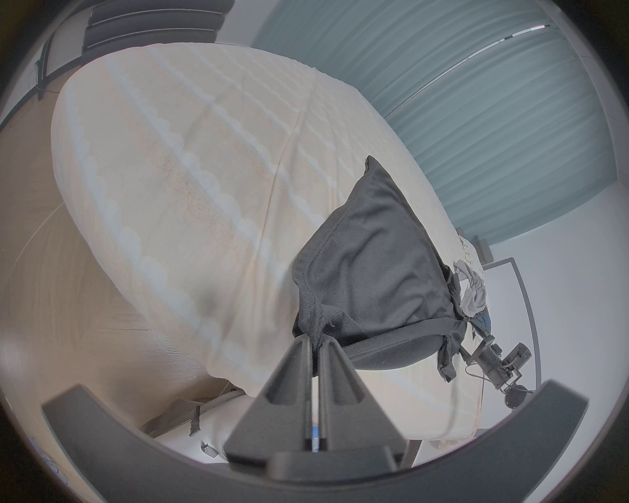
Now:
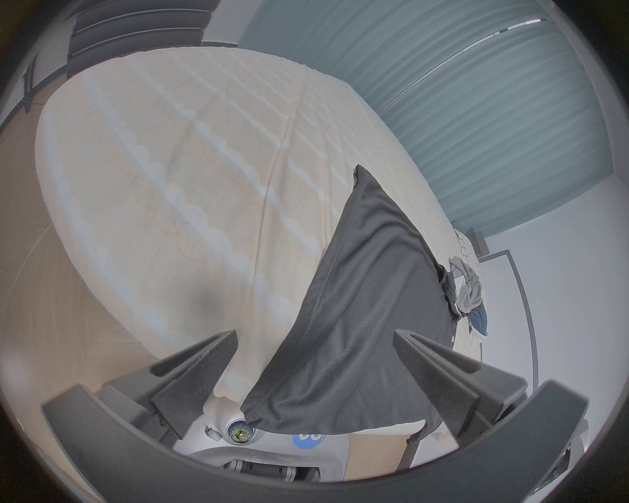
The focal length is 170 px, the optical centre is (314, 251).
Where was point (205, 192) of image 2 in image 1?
[220, 162]
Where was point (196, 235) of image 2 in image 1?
[208, 197]
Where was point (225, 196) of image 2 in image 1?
[238, 167]
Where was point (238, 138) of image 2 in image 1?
[252, 122]
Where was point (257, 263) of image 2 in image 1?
[264, 230]
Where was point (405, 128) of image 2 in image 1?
[412, 134]
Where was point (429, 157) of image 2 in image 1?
[435, 164]
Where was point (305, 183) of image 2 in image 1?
[313, 167]
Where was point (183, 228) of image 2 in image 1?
[195, 189]
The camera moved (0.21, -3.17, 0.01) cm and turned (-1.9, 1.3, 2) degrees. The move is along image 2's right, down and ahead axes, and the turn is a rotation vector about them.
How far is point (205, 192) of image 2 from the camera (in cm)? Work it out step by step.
Match in image 1: (220, 162)
Lens distortion: too large to triangulate
Depth by eye ≈ 12.9 cm
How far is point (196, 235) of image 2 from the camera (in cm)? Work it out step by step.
Match in image 1: (208, 197)
Lens distortion: too large to triangulate
Depth by eye ≈ 11.6 cm
